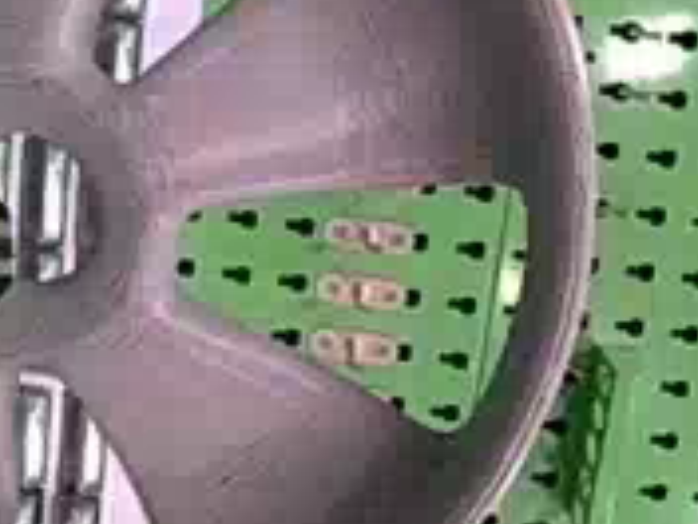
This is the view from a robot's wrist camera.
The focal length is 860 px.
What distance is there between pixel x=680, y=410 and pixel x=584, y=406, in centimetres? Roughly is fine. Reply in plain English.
The distance from pixel x=680, y=410 to pixel x=584, y=406 is 9 centimetres.
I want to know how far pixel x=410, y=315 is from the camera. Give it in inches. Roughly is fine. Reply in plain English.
The camera is separated from pixel x=410, y=315 by 30 inches.
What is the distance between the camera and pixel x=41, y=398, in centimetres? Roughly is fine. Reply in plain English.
Pixel x=41, y=398 has a depth from the camera of 61 centimetres.
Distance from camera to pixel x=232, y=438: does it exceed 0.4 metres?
No
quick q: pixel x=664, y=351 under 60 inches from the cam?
Yes
